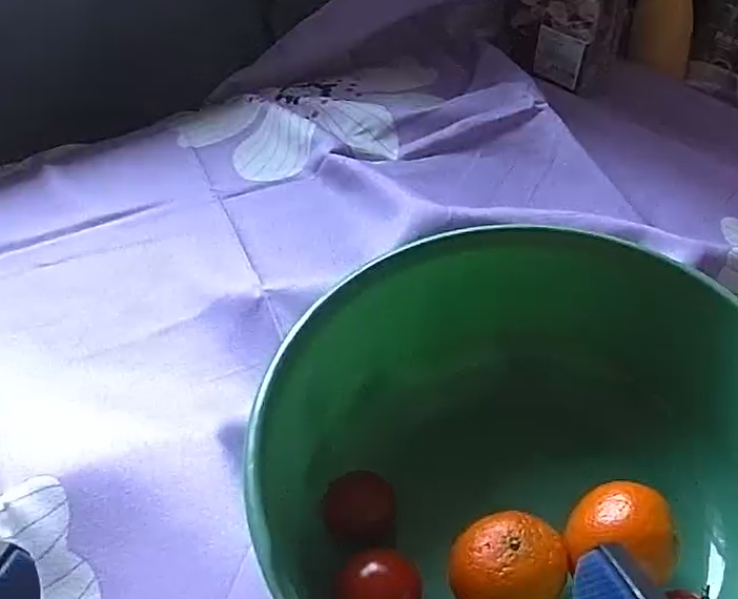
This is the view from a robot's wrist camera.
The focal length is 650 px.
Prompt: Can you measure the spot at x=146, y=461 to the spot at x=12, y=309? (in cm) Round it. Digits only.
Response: 17

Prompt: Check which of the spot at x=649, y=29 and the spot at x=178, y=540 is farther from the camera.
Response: spot at x=649, y=29

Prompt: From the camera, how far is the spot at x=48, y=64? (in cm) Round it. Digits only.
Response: 46

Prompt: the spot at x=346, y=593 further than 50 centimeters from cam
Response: no

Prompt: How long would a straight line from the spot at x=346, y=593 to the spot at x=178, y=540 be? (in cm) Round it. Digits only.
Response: 6

